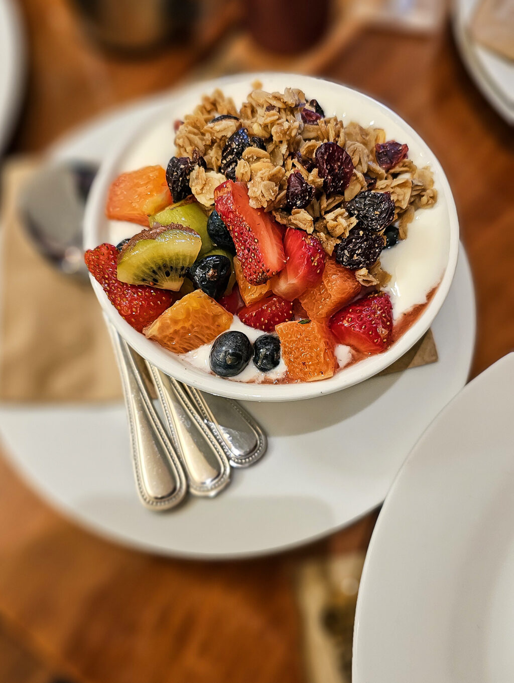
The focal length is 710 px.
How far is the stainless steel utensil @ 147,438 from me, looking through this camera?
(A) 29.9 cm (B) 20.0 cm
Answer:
A
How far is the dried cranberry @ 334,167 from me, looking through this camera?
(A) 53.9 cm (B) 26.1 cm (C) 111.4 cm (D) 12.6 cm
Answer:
B
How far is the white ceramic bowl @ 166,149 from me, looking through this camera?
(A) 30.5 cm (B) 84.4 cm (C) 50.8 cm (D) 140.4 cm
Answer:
A
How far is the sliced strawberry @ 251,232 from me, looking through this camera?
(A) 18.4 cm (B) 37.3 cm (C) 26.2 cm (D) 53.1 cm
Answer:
C
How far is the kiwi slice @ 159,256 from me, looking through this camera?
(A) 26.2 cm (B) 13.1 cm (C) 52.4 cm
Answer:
A
